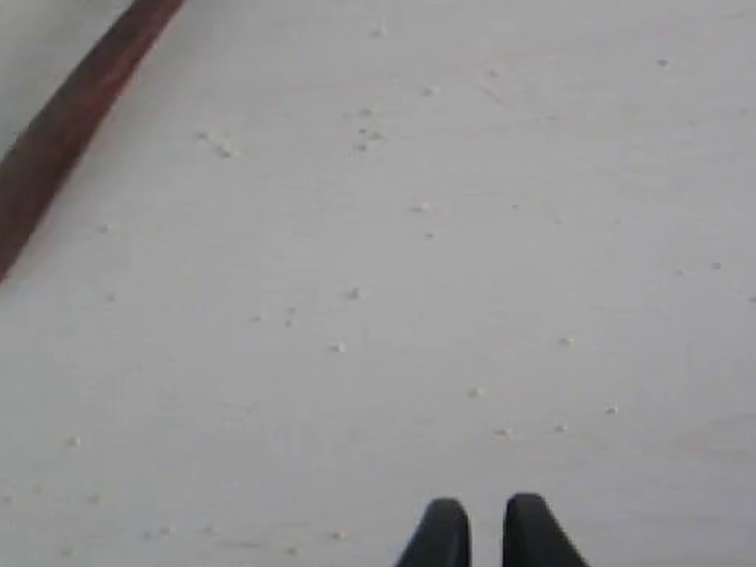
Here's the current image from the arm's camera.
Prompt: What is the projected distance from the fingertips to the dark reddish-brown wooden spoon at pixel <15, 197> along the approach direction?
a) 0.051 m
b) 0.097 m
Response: b

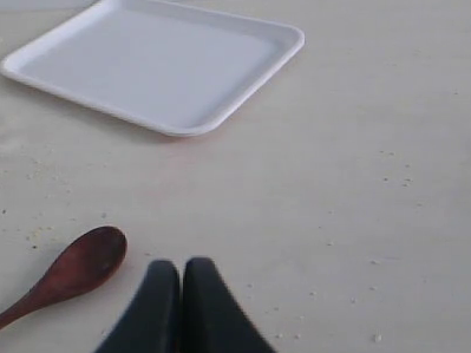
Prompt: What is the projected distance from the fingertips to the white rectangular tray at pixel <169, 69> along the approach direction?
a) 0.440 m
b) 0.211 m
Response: a

